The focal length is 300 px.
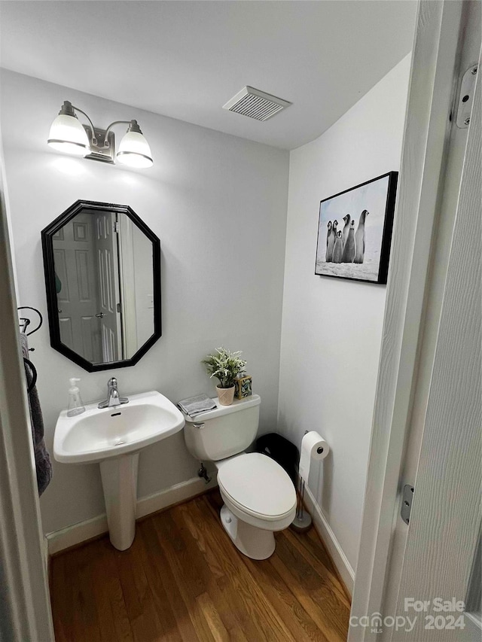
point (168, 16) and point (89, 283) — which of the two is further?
point (89, 283)

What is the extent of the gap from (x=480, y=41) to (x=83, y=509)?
234 centimetres

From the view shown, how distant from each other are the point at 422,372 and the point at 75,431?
5.04 ft

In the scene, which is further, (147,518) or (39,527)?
(147,518)

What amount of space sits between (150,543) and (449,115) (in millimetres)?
2238

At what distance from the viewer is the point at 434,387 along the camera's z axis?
46cm

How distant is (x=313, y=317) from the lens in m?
1.87

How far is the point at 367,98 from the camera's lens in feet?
4.40

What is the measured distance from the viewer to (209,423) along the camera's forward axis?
1817 millimetres

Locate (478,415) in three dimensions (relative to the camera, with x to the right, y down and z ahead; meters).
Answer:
(0.31, 0.12, 0.40)

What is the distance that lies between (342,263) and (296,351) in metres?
0.75

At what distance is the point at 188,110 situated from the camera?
1.55 metres

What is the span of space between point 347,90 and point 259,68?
41 cm

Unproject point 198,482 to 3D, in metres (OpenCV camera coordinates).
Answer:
(-0.29, 1.11, 2.10)

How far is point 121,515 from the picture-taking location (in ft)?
5.40

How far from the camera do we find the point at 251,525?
1638mm

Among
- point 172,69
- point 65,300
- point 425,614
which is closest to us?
point 425,614

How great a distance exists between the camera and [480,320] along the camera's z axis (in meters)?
0.39

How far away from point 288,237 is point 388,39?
3.74ft

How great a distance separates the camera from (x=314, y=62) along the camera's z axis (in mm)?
1161

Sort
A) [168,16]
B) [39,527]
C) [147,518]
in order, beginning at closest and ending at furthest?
1. [39,527]
2. [168,16]
3. [147,518]

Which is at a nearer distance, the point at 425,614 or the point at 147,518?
the point at 425,614

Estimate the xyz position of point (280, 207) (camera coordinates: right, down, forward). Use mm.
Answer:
(268, -770, 2053)
